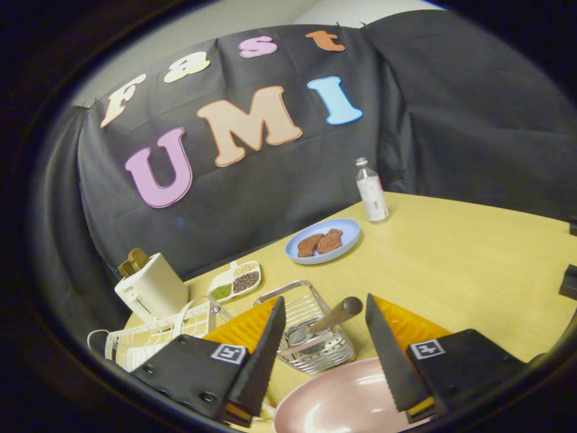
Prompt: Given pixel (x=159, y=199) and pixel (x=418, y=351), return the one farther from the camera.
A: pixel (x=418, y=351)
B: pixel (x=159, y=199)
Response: B

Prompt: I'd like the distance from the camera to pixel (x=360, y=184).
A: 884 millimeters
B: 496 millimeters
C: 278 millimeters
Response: B

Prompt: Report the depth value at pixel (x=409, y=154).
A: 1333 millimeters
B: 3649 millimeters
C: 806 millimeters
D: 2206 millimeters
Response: C

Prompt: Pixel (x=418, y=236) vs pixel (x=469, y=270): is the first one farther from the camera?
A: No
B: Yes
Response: B

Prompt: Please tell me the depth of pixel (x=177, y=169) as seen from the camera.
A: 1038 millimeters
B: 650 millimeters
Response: B

